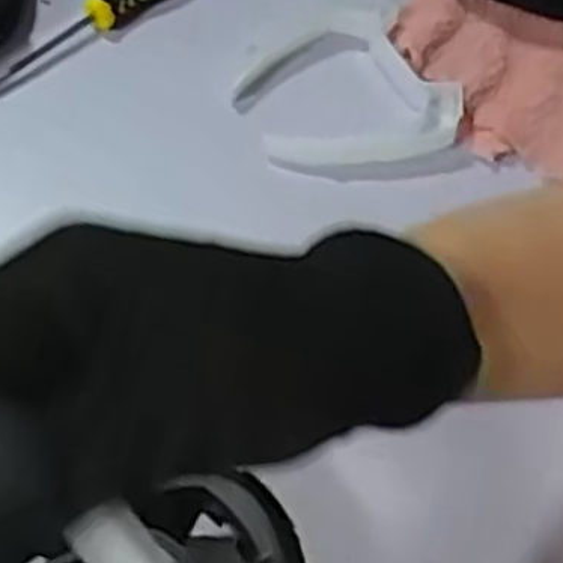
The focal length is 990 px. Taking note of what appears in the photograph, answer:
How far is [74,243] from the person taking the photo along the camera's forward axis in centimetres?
24.1

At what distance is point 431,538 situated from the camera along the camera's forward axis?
361mm

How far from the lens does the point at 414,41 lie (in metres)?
0.507

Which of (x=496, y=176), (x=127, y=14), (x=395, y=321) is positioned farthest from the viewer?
(x=127, y=14)

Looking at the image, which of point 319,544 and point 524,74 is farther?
point 524,74

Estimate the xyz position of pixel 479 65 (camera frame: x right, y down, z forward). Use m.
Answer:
(0.101, -0.111, 0.497)

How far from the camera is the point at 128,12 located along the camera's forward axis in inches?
20.98

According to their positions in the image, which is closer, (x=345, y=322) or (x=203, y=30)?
(x=345, y=322)

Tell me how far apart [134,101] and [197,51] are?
4.5 centimetres

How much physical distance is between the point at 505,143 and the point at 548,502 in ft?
0.611

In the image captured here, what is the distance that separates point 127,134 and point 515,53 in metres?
0.218

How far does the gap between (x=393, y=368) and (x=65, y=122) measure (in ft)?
1.114

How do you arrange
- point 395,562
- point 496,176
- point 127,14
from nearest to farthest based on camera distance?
point 395,562, point 496,176, point 127,14

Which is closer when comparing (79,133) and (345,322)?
(345,322)

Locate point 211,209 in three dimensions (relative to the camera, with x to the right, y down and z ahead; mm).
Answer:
(-41, -42, 575)

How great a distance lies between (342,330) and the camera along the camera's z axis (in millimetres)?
265

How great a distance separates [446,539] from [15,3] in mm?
355

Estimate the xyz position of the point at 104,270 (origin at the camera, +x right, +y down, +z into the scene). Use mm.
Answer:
(-44, -3, 247)

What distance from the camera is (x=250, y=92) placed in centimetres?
49.9

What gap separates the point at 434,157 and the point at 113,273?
262mm

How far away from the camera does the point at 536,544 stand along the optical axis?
14.05 inches

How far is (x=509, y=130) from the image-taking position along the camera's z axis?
47.7 centimetres

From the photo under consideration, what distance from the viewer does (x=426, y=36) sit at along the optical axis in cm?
50.7
